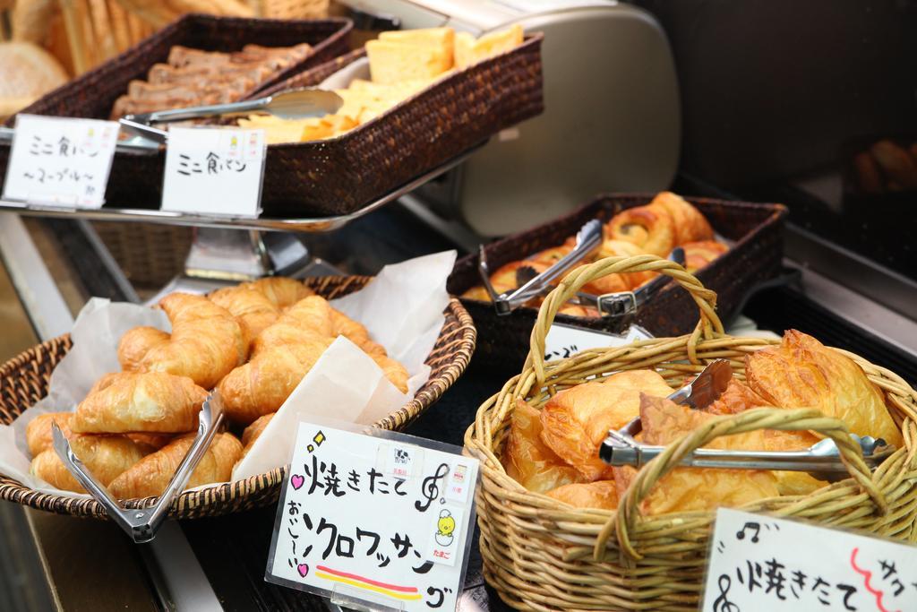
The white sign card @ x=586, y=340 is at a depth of 1.32 m.
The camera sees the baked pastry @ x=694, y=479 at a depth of 0.96 m.
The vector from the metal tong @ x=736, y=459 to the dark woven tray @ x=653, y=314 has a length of 0.45 m.
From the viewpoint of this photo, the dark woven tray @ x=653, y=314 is 1.38 m away.
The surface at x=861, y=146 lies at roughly 1.57 m from the camera.
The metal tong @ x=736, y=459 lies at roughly 0.94 m from the camera.
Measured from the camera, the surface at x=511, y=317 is 1.40 m away.
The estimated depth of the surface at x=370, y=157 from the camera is 1.41 m.
